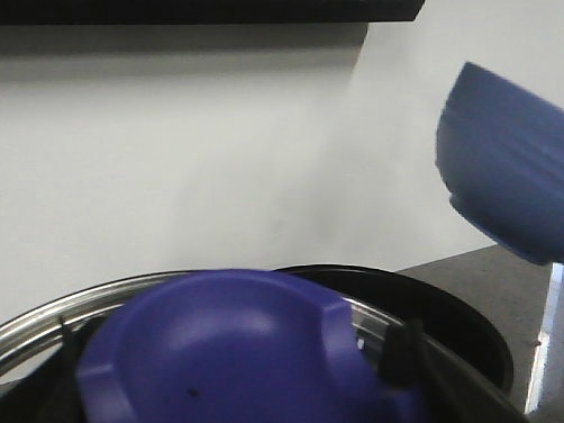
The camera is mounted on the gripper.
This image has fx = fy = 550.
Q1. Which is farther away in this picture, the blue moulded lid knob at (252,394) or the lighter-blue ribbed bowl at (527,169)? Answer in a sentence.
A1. As for the blue moulded lid knob at (252,394) and the lighter-blue ribbed bowl at (527,169), the farther away is the lighter-blue ribbed bowl.

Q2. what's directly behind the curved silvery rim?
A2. A dark, round-rimmed vessel is behind the silvery rim.

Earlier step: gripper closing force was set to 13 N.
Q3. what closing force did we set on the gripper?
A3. 13 N

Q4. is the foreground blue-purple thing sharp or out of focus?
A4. out of focus

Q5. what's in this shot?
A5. A close, blurry blue-purple object and a curved metal rim in front of a dark round vessel, with a lighter blue object at upper right and a pale wall behind.

